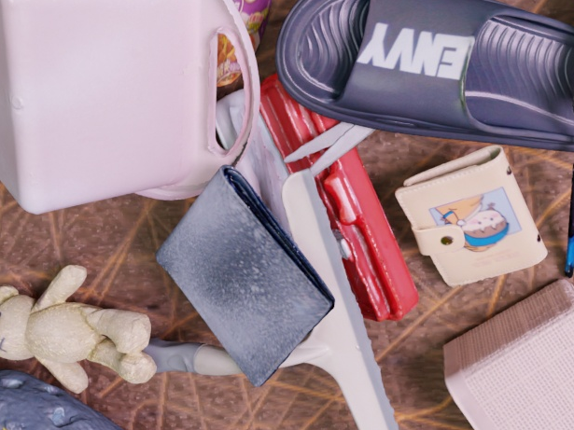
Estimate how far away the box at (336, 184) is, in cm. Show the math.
Endpoints: (275, 75), (404, 315)
True size ≈ 20.0 cm
Apparent size = √((404 − 275)² + (315 − 75)²) = 272 px
Focal length ≈ 860 px
Distance from the camera = focal length × true size / apparent size = 860 × 20.0 / 272 = 63.2 cm
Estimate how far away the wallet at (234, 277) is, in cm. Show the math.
Endpoints: (191, 205), (298, 346)
True size ≈ 11.7 cm
Apparent size = √((298 − 191)² + (346 − 205)²) = 177 px
Distance from the camera = focal length × true size / apparent size = 860 × 11.7 / 177 = 56.8 cm
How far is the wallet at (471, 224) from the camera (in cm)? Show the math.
Endpoints: (446, 162), (496, 277)
True size ≈ 9.2 cm
Apparent size = √((496 − 446)² + (277 − 162)²) = 125 px
Distance from the camera = focal length × true size / apparent size = 860 × 9.2 / 125 = 63.3 cm
